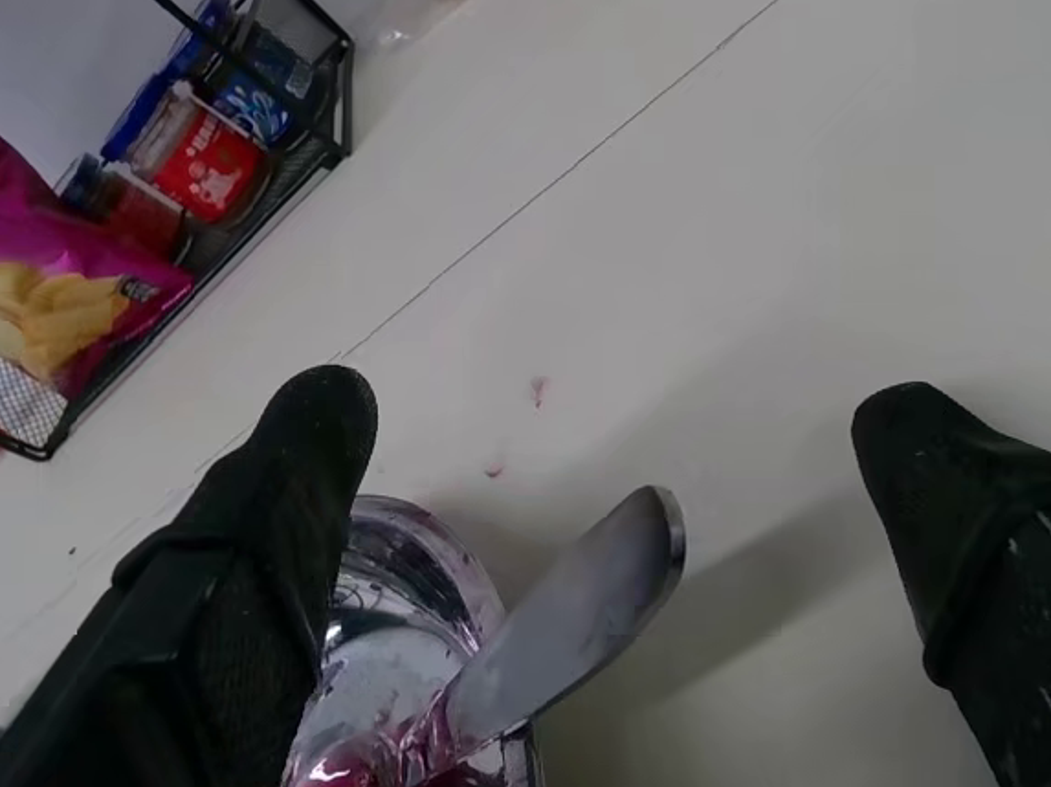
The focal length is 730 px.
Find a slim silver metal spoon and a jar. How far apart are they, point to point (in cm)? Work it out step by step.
Slim silver metal spoon: at (609, 582), depth ≈ 7.3 cm
Jar: at (173, 142), depth ≈ 40.8 cm
Difference across the image ≈ 26.3 cm
Depth difference = 40.8 - 7.3 = 33.5 cm
Total distance = √(difference across the image² + depth difference²) = √(26.3² + 33.5²) = 42.6 cm
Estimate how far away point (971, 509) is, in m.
0.07
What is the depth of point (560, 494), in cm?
14.9
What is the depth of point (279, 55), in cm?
41.8
